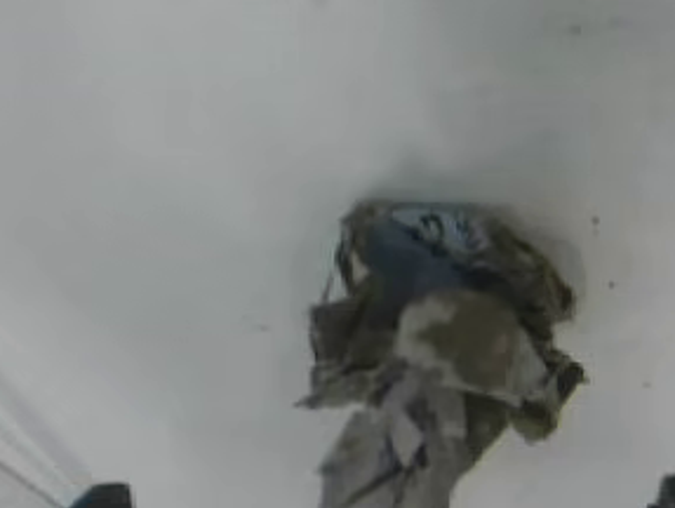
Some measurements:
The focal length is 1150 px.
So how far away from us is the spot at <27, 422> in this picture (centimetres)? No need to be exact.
17 centimetres

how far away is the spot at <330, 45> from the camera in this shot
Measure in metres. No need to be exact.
0.14 metres

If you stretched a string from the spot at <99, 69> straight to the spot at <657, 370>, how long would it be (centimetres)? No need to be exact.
8 centimetres

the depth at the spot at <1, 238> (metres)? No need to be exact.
0.15 metres

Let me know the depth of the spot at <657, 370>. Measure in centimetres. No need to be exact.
15 centimetres

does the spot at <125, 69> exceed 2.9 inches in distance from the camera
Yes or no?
yes

